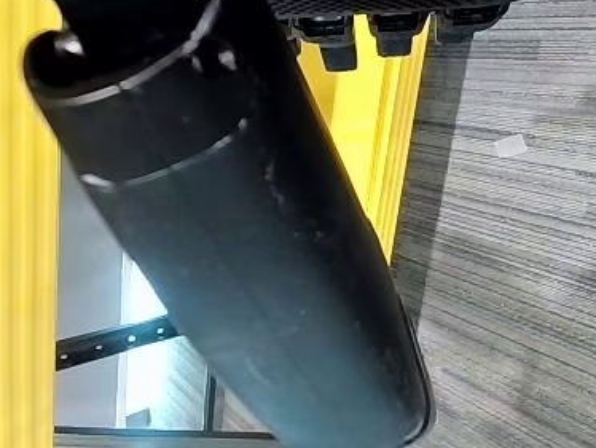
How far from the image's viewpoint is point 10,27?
291 millimetres

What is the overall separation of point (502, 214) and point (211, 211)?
71.4 cm

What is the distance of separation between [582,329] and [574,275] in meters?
0.072

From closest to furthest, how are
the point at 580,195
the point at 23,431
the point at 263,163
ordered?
1. the point at 263,163
2. the point at 23,431
3. the point at 580,195

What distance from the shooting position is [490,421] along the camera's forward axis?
0.742 m

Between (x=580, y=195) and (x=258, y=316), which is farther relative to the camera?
(x=580, y=195)

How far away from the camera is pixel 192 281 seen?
76 mm

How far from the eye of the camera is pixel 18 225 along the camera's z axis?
0.324 metres

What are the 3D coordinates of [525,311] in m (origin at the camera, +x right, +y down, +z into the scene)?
(0.332, 0.127, 0.688)

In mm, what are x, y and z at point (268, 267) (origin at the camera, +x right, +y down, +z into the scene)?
(-4, 6, 73)

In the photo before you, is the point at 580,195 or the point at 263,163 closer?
the point at 263,163

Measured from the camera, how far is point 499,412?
28.73 inches

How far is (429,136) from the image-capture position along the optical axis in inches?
31.33

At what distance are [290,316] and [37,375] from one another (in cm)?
34.0

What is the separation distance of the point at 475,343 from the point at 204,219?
76.9 cm

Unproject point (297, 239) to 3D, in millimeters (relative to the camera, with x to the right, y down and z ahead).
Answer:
(0, 2, 71)

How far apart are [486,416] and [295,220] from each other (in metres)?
0.795

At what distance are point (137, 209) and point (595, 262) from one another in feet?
2.253

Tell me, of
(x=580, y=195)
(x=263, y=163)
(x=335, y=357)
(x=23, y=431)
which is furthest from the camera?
(x=580, y=195)

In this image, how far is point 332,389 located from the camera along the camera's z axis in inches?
3.44

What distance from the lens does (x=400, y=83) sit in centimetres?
52.3

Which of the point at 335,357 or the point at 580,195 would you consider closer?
the point at 335,357

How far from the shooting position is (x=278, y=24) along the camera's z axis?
0.062 metres
